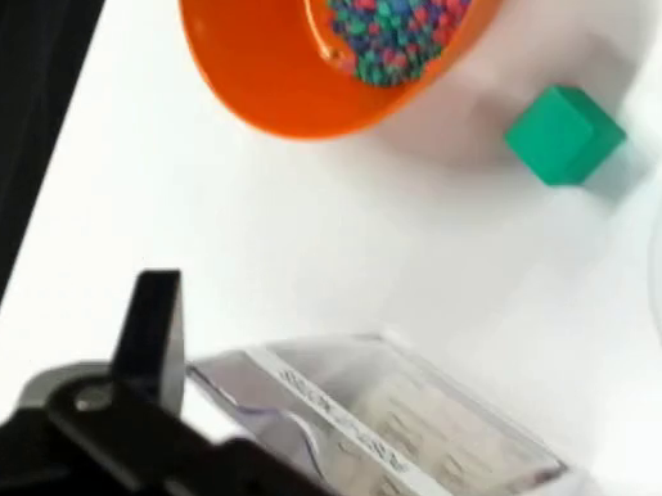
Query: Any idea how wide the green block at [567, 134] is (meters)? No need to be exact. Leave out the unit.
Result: 0.04
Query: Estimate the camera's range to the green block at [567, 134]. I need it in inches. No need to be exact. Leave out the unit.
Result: 14
